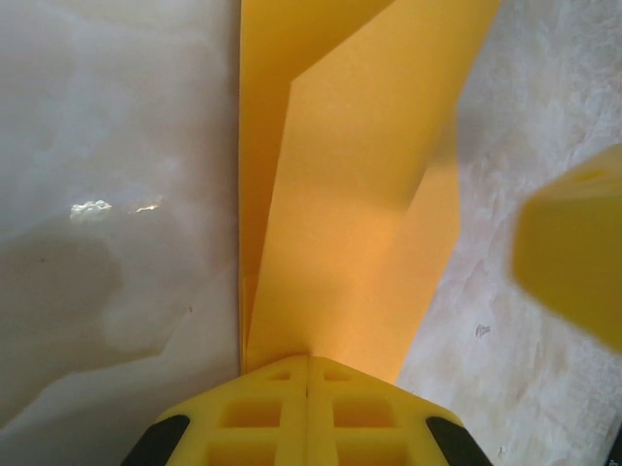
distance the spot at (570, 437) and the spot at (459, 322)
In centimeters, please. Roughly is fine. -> About 20 centimeters.
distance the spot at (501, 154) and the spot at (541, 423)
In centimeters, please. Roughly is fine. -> About 16 centimeters.
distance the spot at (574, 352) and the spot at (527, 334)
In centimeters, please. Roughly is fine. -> About 10 centimeters.
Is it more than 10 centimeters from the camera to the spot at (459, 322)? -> yes
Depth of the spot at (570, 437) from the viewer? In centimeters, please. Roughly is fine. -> Roughly 26 centimeters from the viewpoint.
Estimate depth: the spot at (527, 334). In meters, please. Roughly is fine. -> It's about 0.20 meters away.
